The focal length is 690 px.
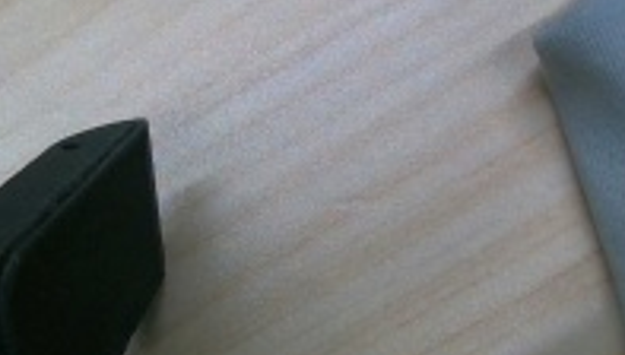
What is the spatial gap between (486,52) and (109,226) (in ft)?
0.210

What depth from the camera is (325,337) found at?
100 millimetres

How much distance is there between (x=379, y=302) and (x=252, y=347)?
0.062 feet

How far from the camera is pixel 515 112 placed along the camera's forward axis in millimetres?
106

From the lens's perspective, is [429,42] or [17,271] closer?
[17,271]

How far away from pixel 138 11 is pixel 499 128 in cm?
6.3

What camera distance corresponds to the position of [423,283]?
101 mm

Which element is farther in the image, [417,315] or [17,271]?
[417,315]

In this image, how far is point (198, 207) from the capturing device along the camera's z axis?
4.21 inches

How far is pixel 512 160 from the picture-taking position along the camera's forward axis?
0.341 ft

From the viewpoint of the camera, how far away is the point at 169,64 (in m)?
0.114

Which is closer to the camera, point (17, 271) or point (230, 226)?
point (17, 271)

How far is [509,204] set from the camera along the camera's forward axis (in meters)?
0.102

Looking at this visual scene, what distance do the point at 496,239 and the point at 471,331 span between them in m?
0.014

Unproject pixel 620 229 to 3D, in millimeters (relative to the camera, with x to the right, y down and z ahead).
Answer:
(40, 7, 87)

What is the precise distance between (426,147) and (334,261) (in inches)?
0.88

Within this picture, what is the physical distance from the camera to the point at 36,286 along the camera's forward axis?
0.068m

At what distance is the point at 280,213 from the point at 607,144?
1.89 inches

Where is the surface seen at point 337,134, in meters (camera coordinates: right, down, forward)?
(0.004, -0.007, 0.108)

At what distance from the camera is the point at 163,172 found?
4.29 inches

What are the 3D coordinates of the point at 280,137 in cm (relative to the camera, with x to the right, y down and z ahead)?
(-0.5, -0.6, 10.9)
